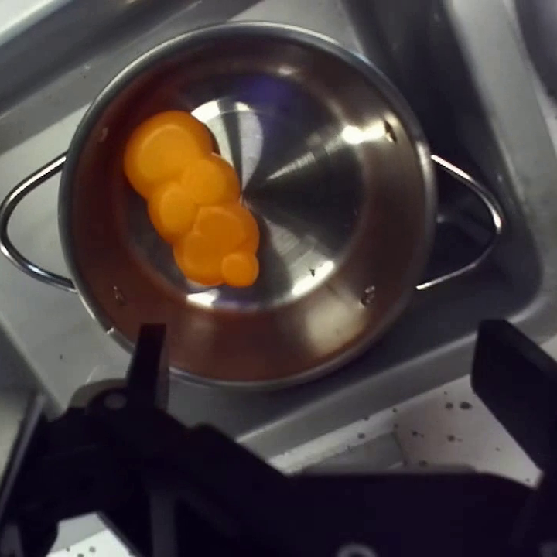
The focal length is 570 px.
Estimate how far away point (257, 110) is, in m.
0.192
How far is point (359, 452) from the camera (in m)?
0.222
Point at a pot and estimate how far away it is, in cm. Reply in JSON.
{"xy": [273, 348], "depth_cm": 21.0}
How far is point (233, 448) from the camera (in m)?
0.092
